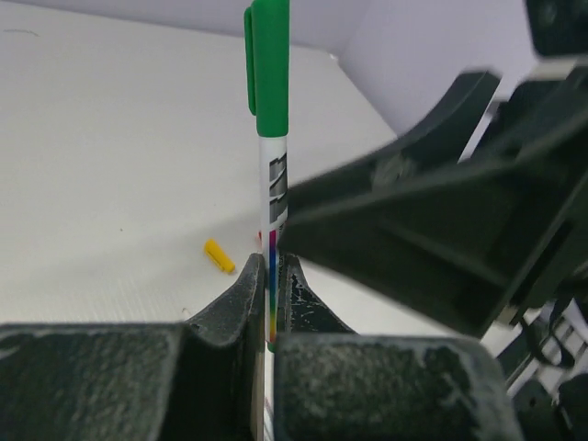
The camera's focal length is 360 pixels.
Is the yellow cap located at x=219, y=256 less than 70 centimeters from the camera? Yes.
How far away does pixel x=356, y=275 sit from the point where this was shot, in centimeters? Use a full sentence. Pixel x=356, y=275 is at a depth of 13.0 centimeters.
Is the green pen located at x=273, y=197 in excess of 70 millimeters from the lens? Yes.
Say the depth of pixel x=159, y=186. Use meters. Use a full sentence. Seen from the camera, pixel x=159, y=186 lies at a depth of 0.407 meters.
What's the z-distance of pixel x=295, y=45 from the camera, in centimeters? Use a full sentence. Along the camera's viewing axis, pixel x=295, y=45 is 78.9 centimeters out.
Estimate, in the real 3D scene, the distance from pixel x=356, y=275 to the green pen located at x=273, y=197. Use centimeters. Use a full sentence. Pixel x=356, y=275 and the green pen located at x=273, y=197 sit about 4.1 centimeters from each other.
